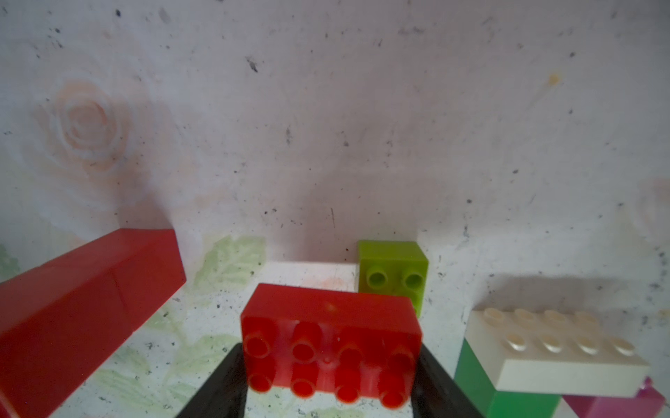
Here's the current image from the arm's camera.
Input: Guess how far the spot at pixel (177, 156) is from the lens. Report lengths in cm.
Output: The camera is 11.8 cm from the spot at pixel (177, 156).
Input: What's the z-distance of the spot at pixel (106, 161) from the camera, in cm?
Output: About 12.1 cm.
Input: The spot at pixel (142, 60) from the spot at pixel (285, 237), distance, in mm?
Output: My estimate is 100 mm.
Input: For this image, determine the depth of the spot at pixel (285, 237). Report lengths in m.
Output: Approximately 0.129 m.
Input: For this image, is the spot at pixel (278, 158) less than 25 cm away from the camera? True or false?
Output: True.
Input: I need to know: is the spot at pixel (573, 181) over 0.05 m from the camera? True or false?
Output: True.
